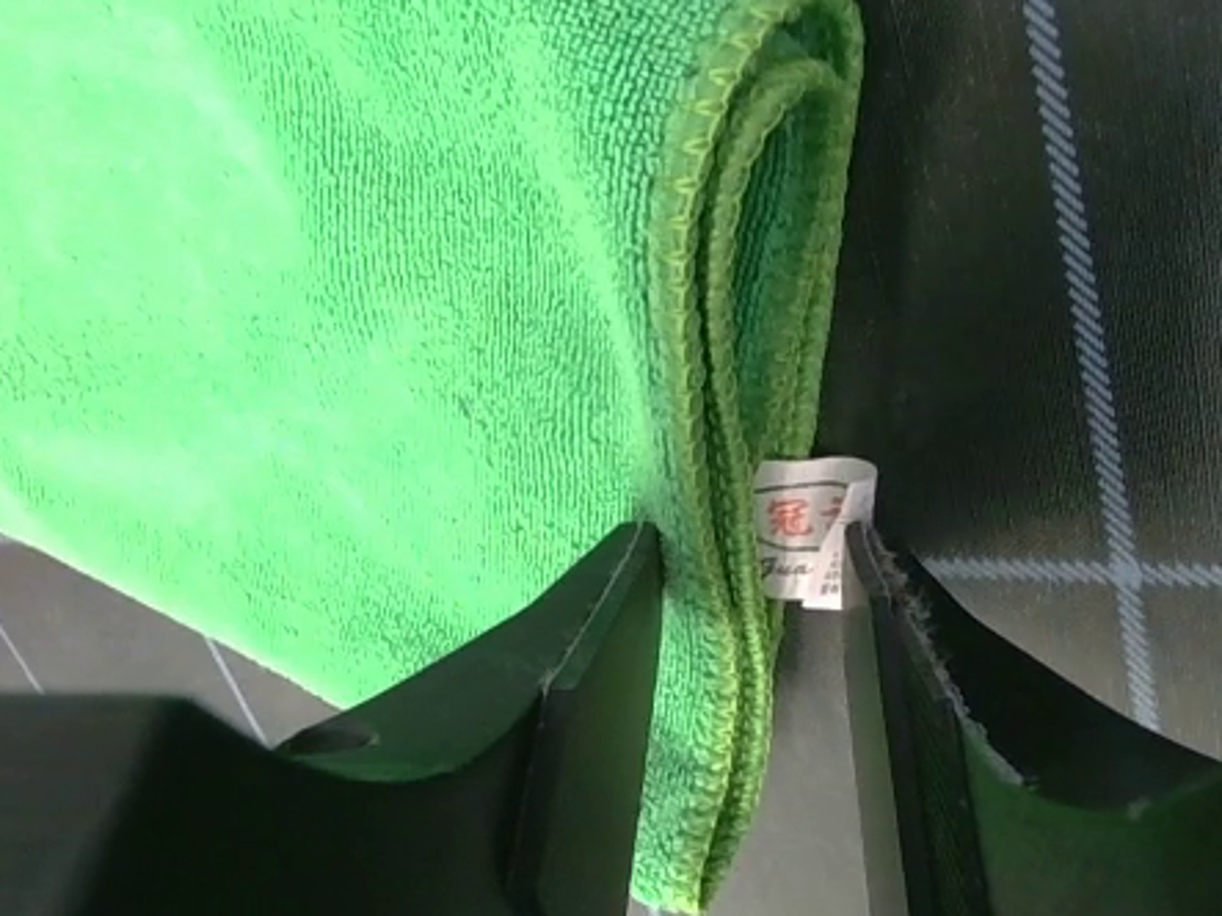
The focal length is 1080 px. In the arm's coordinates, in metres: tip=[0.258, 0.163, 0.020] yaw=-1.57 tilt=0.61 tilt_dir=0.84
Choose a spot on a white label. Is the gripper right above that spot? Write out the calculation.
White label: pixel (804, 500)
Spot straight below the gripper: (748, 559)
Gap right in the picture ≈ 0.008 m
Gap up in the picture ≈ 0.012 m
Picture right, in the arm's axes = (cos(yaw), sin(yaw)) = (cos(-1.57), sin(-1.57)) = (0.001, -1.000)
Picture up, in the arm's axes = (-sin(yaw), cos(yaw)) = (1.000, 0.001)
Move = gap right × picture right + gap up × picture up = 0.008 × (0.001, -1.000) + 0.012 × (1.000, 0.001) = (0.012, -0.008) m
Goal = tip + move = (0.258, 0.163) + (0.012, -0.008) = (0.270, 0.155) m
Distance to move = √(0.012² + (-0.008)²) = 0.014 m
Lined up (within 0.02 m)? 0.014 < 0.02, so yes
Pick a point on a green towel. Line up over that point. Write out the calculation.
Green towel: pixel (362, 188)
Spot straight below the gripper: (748, 559)
Gap right in the picture ≈ -0.055 m
Gap up in the picture ≈ 0.047 m
Picture right, in the arm's axes = (cos(yaw), sin(yaw)) = (cos(-1.57), sin(-1.57)) = (0.001, -1.000)
Picture up, in the arm's axes = (-sin(yaw), cos(yaw)) = (1.000, 0.001)
Move = gap right × picture right + gap up × picture up = -0.055 × (0.001, -1.000) + 0.047 × (1.000, 0.001) = (0.047, 0.055) m
Goal = tip + move = (0.258, 0.163) + (0.047, 0.055) = (0.305, 0.218) m
Distance to move = √(0.047² + 0.055²) = 0.072 m
Already lined up (within 0.02 m)? 0.072 ≥ 0.02, so no
